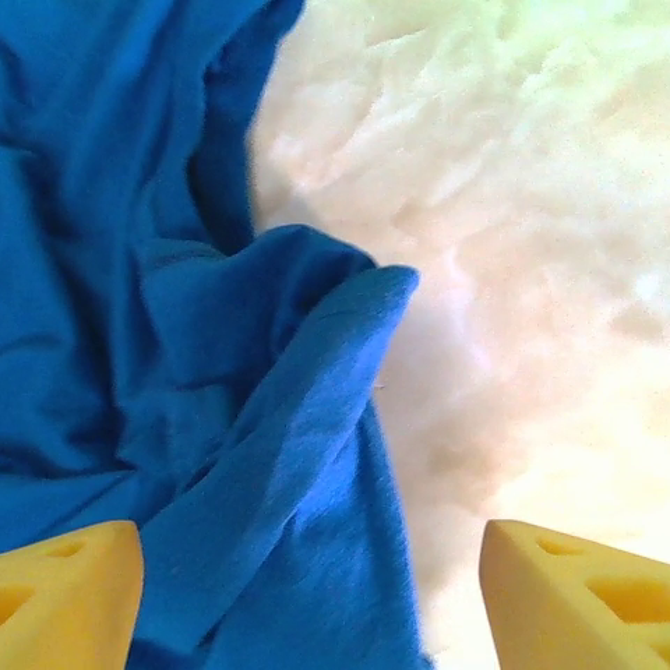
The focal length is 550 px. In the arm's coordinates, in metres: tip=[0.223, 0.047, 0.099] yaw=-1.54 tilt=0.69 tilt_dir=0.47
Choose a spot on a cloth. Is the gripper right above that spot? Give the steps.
Cloth: at (91, 352)
Spot straight below the gripper: (378, 507)
Offset right in the picture ~ -0.113 m
Offset up in the picture ~ 0.049 m
Picture right, in the arm's axes = (cos(yaw), sin(yaw)) = (cos(-1.54), sin(-1.54)) = (0.031, -1.000)
Picture up, in the arm's axes = (-sin(yaw), cos(yaw)) = (1.000, 0.031)
Move = offset right * picture right + offset up * picture up = -0.113 * (0.031, -1.000) + 0.049 * (1.000, 0.031) = (0.045, 0.115) m
Goal = tip + move = (0.223, 0.047) + (0.045, 0.115) = (0.268, 0.162) m
Length of the move = sqrt(0.045**2 + 0.115**2) = 0.123 m
Lined up (within 0.02 m)? 0.123 >= 0.02, so no
